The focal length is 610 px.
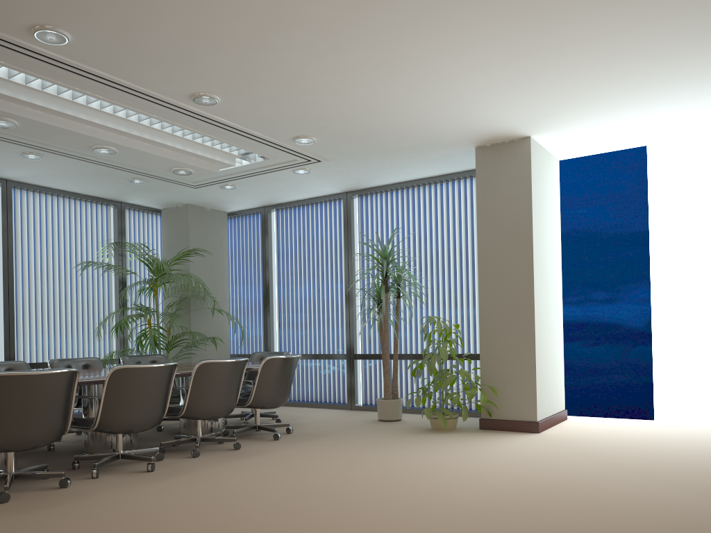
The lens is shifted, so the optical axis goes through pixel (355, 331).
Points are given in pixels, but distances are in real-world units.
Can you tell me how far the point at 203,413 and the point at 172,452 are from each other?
0.55 m

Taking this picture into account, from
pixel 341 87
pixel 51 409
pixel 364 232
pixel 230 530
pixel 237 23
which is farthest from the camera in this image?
pixel 364 232

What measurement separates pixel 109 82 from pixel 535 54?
10.5 ft

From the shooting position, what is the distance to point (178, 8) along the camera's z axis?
146 inches

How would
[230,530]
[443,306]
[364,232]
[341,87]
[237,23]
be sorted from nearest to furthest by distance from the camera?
1. [230,530]
2. [237,23]
3. [341,87]
4. [443,306]
5. [364,232]

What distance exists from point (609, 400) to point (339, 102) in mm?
29113

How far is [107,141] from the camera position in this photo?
559cm

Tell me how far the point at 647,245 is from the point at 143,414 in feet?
100

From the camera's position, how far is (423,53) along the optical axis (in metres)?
4.37

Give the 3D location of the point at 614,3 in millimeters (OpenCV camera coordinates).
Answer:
(1588, -2013, 3750)

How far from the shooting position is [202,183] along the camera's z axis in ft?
25.7

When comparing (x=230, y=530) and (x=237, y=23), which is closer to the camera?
(x=230, y=530)

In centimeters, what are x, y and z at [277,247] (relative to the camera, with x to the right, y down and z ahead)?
(-119, -128, 934)

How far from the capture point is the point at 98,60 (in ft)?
14.3

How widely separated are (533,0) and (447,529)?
10.3 feet

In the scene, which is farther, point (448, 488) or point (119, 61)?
point (119, 61)

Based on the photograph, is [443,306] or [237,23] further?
[443,306]

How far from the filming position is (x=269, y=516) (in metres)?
3.55

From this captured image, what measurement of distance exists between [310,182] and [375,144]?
1706 mm

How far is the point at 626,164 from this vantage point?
100 feet

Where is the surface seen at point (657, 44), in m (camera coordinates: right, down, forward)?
(2.13, -2.02, 4.31)

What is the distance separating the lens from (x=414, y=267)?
7.65 metres

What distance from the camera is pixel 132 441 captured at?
5.76m
